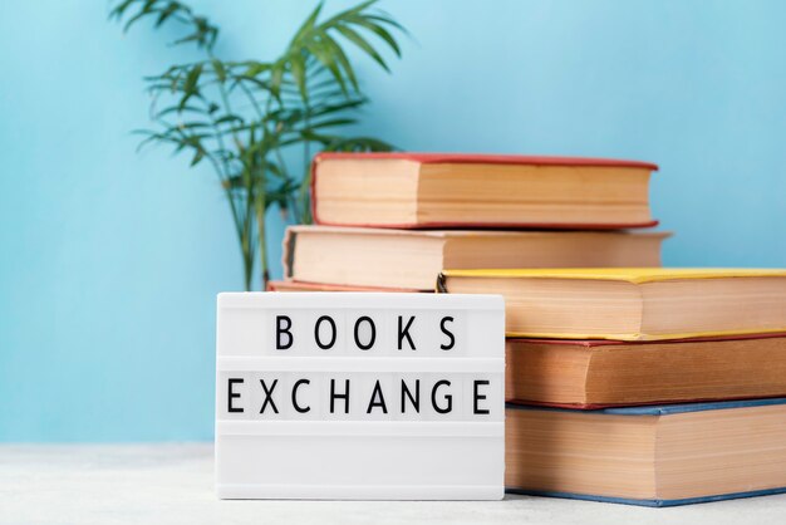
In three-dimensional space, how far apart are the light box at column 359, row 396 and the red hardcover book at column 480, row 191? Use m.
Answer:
Roughly 0.174 m in a straight line.
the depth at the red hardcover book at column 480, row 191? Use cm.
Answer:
Maybe 105.9 cm.
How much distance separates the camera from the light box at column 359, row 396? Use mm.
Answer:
It's 943 mm away.
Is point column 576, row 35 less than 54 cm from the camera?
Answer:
No.
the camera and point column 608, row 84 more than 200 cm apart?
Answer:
No.
